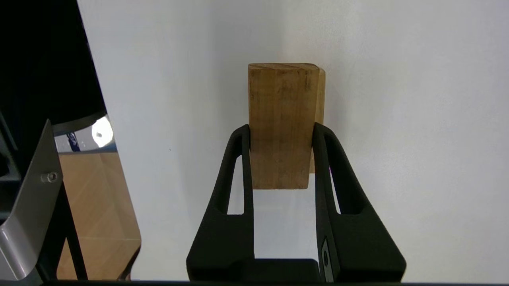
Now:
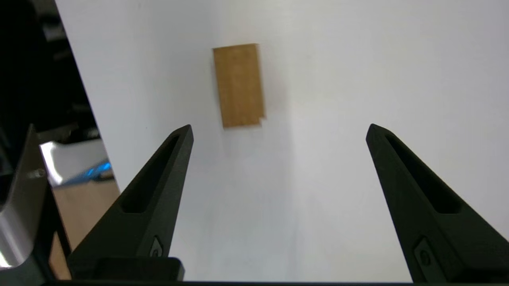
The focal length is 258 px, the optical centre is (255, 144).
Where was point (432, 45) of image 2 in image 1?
out of view
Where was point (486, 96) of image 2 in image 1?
out of view
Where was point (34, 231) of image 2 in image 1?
[41, 240]
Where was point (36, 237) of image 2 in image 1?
[42, 247]
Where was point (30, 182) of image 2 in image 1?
[40, 187]
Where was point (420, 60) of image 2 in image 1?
out of view
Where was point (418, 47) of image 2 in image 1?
out of view
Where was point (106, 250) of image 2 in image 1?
on the gripper
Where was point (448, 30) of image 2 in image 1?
out of view
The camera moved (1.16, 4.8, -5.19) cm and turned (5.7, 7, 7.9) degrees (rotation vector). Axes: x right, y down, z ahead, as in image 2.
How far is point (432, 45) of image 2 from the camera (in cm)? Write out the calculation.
Match in image 1: out of view, so can't triangulate
Estimated depth ≈ 27.7 cm
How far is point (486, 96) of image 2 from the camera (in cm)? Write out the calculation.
Match in image 1: out of view, so can't triangulate
Estimated depth ≈ 29.6 cm
